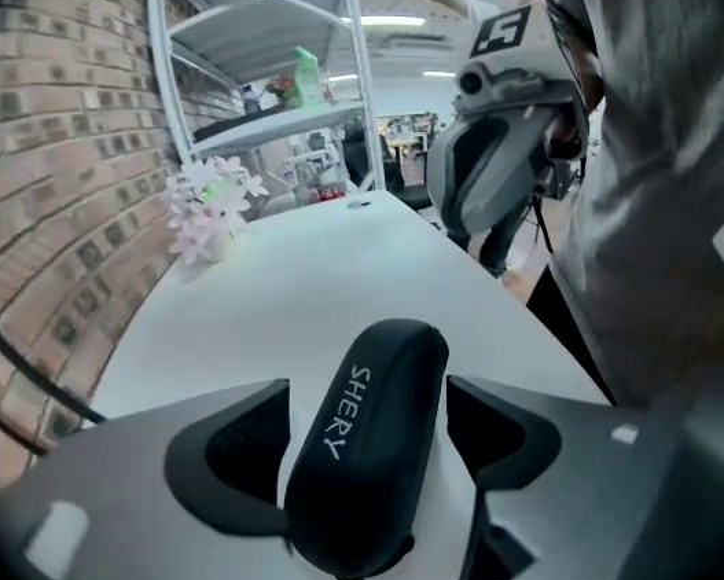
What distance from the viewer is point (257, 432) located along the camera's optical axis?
0.069 m

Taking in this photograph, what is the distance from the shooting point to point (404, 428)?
0.095 metres

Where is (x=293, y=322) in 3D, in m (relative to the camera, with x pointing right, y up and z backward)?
(-0.078, -0.037, -0.231)

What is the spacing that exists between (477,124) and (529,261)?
1.903m

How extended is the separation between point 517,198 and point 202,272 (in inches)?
19.19

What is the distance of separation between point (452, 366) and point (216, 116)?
4.219 feet

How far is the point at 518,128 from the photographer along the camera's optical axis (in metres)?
0.086

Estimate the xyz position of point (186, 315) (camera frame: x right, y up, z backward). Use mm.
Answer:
(-270, -42, -267)

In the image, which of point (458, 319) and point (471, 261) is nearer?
point (458, 319)

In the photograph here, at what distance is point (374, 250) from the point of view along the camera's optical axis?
0.322 m

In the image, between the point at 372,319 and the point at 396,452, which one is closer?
the point at 396,452

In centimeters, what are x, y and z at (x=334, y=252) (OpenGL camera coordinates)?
(-4.5, 6.2, -33.5)

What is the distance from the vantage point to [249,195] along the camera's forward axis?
1.168ft

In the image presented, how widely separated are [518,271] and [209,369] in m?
1.874

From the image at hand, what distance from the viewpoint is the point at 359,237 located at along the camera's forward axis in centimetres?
36.5

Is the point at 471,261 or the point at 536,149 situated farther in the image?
the point at 471,261

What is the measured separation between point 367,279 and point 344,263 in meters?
0.056

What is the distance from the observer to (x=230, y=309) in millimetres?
262

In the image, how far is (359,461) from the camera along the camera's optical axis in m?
0.082

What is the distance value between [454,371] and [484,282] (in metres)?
0.131

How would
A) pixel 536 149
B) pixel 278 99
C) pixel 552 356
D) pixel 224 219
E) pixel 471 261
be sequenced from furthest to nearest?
pixel 278 99 > pixel 224 219 > pixel 471 261 > pixel 552 356 > pixel 536 149

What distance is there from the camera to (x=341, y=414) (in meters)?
0.100

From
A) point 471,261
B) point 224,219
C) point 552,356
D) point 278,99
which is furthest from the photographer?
point 278,99
